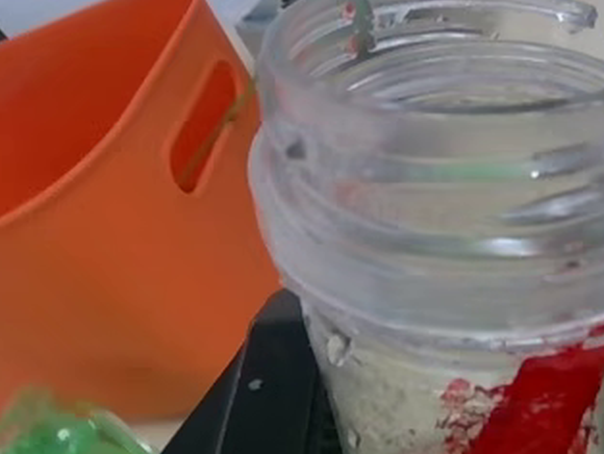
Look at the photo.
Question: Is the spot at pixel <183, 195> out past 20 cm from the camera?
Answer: yep

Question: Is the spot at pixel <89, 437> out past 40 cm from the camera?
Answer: nope

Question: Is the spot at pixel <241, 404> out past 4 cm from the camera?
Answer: yep

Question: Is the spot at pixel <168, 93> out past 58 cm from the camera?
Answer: nope

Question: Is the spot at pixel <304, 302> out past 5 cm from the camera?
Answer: yep

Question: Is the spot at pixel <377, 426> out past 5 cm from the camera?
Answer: yep

